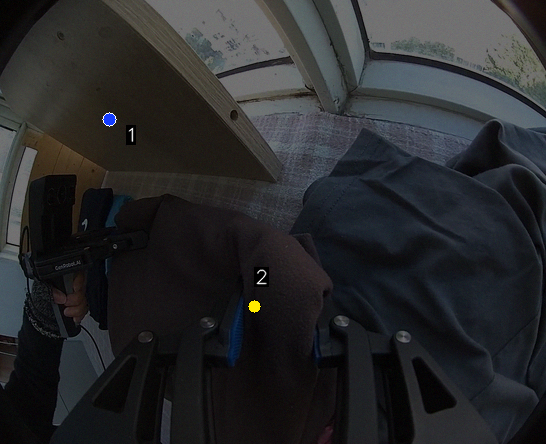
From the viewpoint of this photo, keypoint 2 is 96mm away.
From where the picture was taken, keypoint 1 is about 141mm away.
